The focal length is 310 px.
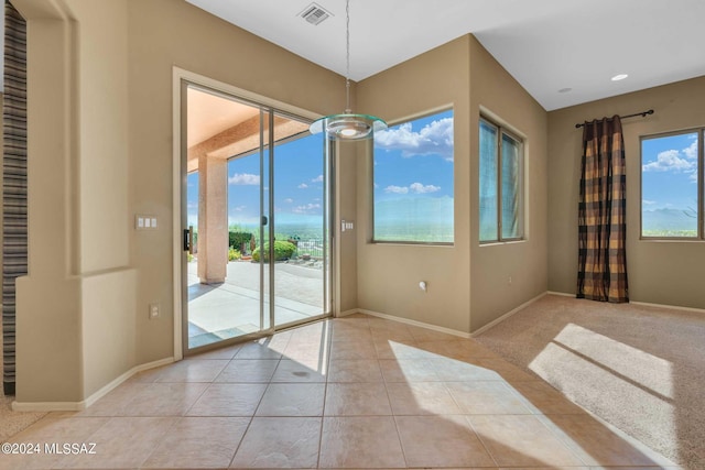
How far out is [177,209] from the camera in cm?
254

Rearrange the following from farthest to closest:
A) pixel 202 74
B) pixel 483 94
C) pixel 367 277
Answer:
pixel 367 277
pixel 483 94
pixel 202 74

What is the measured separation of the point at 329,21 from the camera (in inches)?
114

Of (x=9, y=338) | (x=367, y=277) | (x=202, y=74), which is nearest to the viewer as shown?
(x=9, y=338)

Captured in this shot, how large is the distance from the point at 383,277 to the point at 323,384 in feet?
6.05

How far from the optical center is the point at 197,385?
216 cm

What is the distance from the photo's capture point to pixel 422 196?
3650 mm

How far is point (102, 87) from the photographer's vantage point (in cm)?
212

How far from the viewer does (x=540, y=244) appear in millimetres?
4938

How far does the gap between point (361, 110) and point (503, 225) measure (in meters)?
2.40

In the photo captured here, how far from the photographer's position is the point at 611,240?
14.8 feet

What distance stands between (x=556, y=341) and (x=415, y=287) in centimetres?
144

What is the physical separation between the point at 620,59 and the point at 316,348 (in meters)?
4.70

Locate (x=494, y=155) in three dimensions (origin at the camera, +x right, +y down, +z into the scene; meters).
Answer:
(1.73, -0.97, 3.77)

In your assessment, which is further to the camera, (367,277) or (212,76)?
(367,277)

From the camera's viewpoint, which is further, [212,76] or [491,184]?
[491,184]

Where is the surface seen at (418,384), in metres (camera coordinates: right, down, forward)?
(0.46, 1.06, 2.18)

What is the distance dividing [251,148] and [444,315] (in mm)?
2659

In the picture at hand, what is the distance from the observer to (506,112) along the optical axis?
382cm

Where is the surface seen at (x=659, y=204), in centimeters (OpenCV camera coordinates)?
(429, -43, 432)

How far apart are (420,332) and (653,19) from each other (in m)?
3.75

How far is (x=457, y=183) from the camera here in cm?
320
